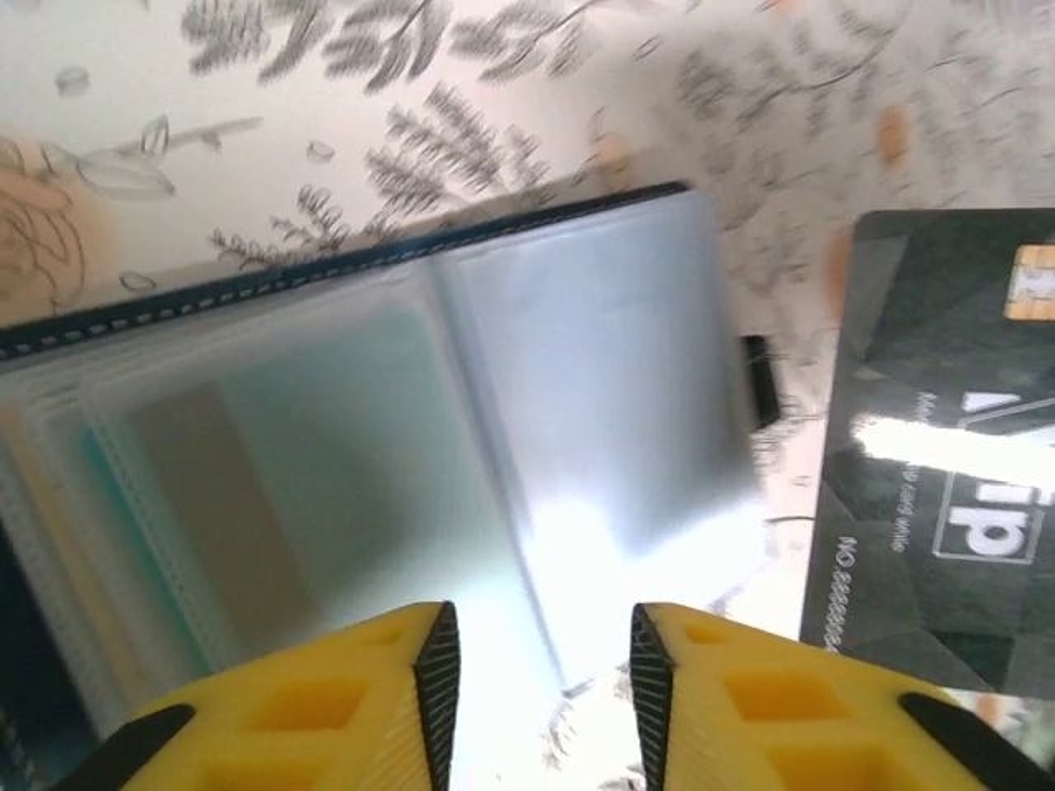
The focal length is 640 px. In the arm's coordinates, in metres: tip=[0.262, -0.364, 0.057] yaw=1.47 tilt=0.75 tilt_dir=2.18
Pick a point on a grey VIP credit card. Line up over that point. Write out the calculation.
Grey VIP credit card: at (932, 564)
Going straight down, the gripper lands at: (454, 587)
Error right in the picture: about 0.065 m
Error up in the picture: about 0.005 m
Picture right, in the arm's axes = (cos(yaw), sin(yaw)) = (cos(1.47), sin(1.47)) = (0.101, 0.995)
Picture up, in the arm's axes = (-sin(yaw), cos(yaw)) = (-0.995, 0.101)
Move = error right * picture right + error up * picture up = 0.065 * (0.101, 0.995) + 0.005 * (-0.995, 0.101) = (0.002, 0.065) m
Goal = tip + move = (0.262, -0.364) + (0.002, 0.065) = (0.264, -0.299) m
Length of the move = sqrt(0.002^2 + 0.065^2) = 0.065 m
Lined up already (within 0.02 m)? 0.065 >= 0.02, so no
